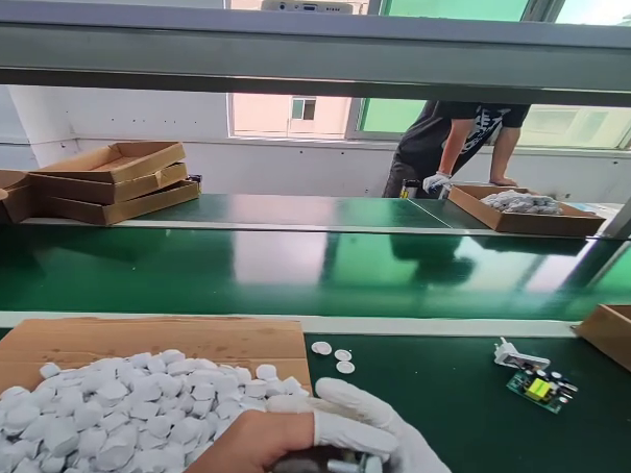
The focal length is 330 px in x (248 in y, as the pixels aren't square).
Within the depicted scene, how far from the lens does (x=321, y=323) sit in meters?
0.458

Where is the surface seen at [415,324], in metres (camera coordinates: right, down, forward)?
(0.141, 0.169, 0.483)

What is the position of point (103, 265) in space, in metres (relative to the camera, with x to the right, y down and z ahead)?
(-0.590, 0.109, 0.837)

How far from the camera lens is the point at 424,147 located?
5.794 feet

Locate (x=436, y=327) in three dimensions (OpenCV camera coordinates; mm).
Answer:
(171, 175, 486)

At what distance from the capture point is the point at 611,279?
13.613 ft

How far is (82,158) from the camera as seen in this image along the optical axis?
0.954 m

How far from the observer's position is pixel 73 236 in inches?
32.05

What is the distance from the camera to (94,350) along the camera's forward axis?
364 mm

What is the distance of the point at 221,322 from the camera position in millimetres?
434

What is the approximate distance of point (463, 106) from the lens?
58.49 inches

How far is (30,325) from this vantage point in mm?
389
